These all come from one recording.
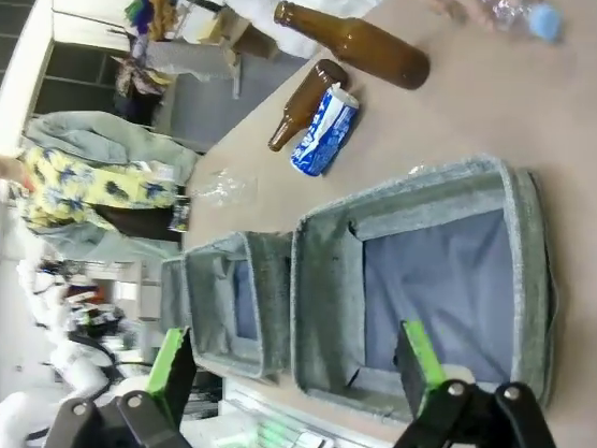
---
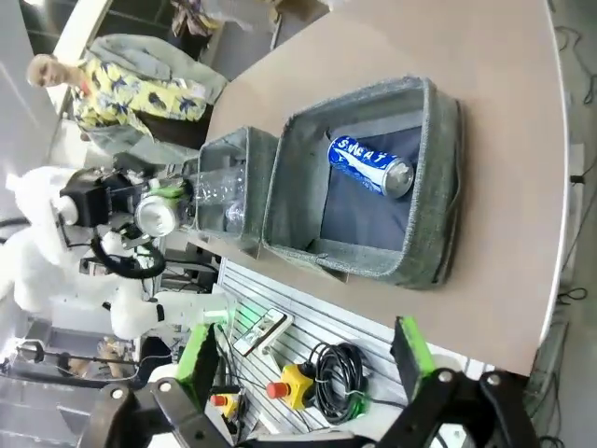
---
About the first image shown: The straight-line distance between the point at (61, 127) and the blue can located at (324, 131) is 1.02 m.
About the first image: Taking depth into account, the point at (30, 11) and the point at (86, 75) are 1.26 m apart.
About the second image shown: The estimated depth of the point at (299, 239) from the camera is 0.55 m.
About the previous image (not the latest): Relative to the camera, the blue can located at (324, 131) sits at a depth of 0.52 m.
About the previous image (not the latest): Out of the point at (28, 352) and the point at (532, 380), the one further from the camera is the point at (28, 352).
